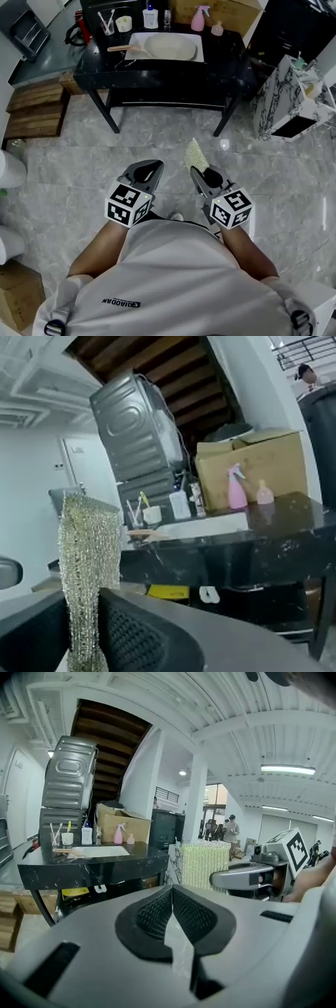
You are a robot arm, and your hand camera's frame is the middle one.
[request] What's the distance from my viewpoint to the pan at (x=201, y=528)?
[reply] About 96.5 cm from the camera.
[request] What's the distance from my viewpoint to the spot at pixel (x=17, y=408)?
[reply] About 157.5 cm from the camera.
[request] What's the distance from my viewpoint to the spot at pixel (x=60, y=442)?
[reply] About 264.5 cm from the camera.
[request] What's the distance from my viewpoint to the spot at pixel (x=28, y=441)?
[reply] About 204.5 cm from the camera.
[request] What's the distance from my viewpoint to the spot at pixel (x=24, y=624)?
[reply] About 5.0 cm from the camera.
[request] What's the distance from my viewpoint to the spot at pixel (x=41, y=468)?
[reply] About 220.3 cm from the camera.
